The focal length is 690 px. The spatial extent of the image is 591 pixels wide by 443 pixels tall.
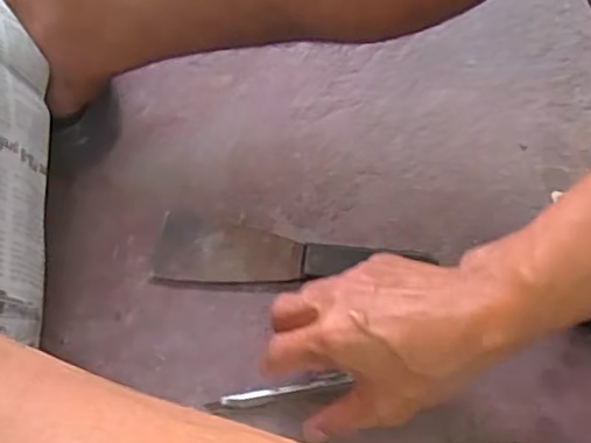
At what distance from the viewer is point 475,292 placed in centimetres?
36.0

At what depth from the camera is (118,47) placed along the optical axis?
1.507 feet

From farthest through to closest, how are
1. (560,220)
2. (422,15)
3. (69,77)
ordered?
(69,77), (422,15), (560,220)

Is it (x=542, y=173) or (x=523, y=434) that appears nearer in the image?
(x=523, y=434)

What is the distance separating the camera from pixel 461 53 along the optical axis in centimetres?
56.3

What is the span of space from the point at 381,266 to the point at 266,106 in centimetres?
19.9

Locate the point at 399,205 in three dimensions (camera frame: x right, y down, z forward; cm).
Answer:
(7.7, -1.2, 51.3)

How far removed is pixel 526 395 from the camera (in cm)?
45.5

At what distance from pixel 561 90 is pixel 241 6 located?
27.6 cm

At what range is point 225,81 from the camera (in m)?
0.556

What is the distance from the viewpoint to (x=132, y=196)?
513 mm

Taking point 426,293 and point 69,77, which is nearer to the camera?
point 426,293

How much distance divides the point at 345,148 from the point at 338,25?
0.121 m

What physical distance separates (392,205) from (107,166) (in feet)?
0.700

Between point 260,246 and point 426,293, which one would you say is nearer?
point 426,293

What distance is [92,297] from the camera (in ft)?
1.593

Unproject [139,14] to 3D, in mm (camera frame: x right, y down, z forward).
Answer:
(-100, -132, 447)

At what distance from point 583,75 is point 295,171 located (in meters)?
0.251

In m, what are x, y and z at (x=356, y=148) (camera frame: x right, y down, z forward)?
(0.047, -0.056, 0.529)

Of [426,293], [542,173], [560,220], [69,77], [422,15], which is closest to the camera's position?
[560,220]

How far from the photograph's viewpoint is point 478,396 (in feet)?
1.501

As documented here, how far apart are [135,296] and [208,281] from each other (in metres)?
0.051

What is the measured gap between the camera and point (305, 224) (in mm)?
504
